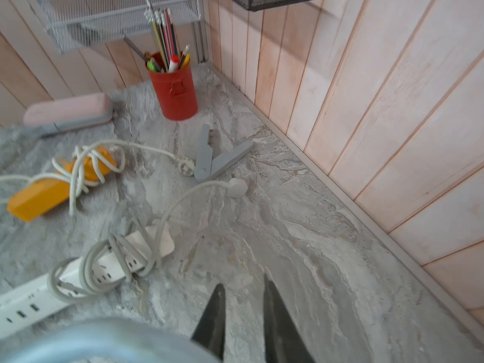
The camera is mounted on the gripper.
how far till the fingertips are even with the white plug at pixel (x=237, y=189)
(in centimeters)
26.9
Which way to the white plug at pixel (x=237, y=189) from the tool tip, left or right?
left
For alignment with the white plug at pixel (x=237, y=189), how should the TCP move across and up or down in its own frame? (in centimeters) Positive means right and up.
[-2.1, -9.9]
